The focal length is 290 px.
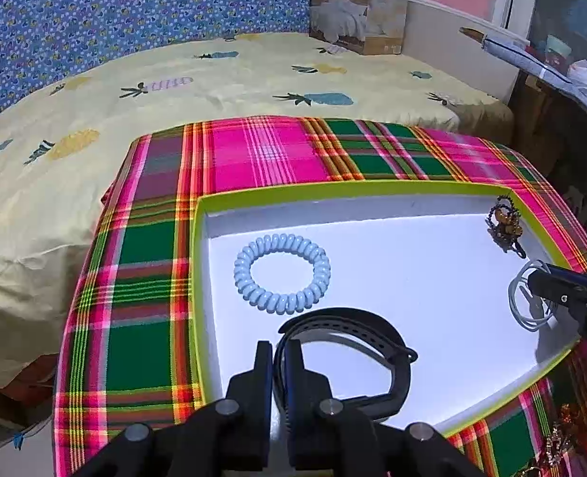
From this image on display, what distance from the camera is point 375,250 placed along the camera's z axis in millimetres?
188

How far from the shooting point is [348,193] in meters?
0.190

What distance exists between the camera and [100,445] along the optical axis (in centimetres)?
8.8

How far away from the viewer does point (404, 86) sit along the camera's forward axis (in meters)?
0.785

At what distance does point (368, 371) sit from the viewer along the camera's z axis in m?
0.131

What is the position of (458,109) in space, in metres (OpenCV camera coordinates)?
(0.490, -0.397, 0.710)

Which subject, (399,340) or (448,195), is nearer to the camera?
(399,340)

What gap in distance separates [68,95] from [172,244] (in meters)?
0.904

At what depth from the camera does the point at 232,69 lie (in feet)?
2.433

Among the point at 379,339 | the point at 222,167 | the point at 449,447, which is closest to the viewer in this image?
the point at 449,447

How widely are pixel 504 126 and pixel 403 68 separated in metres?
0.477

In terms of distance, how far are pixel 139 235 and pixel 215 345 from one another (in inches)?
3.86

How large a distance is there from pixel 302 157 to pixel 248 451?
0.781 ft

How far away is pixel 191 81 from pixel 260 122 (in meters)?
0.513

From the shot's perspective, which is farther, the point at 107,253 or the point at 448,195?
the point at 448,195

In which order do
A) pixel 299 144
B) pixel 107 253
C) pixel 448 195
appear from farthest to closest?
1. pixel 299 144
2. pixel 448 195
3. pixel 107 253

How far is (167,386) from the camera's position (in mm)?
116

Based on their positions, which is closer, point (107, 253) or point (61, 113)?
point (107, 253)

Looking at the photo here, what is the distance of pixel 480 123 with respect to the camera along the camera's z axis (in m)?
0.739

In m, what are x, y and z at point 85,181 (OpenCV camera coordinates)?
(-0.292, -0.091, 0.334)

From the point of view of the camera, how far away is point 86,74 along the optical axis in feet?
2.493

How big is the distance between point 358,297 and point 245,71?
780 millimetres

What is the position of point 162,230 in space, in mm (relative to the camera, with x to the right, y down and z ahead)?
(-88, -7, 184)
